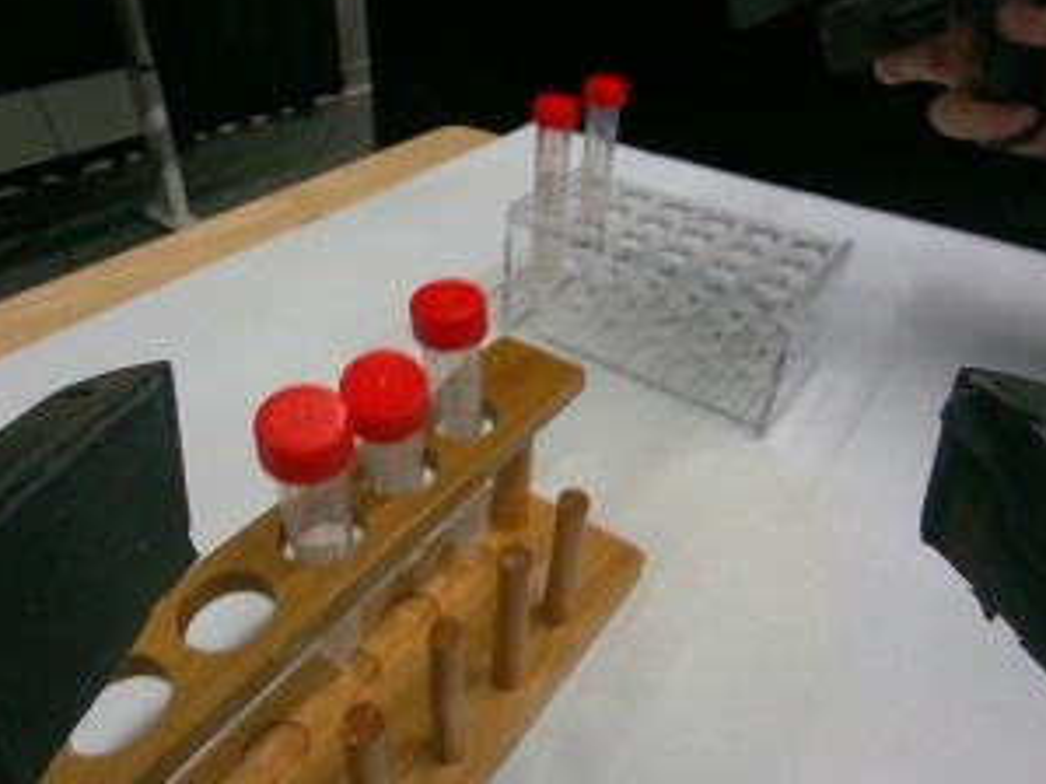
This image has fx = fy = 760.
Query: Placing a thin print of this photo face down on a lightbox and looking down through the paper, which side would the red screw cap at (306,435) appear on: right or left?
Result: right
Query: Sliding the red screw cap at (306,435) straight sideways out of the frame, which way is the shorter trip, right or left?
Result: left
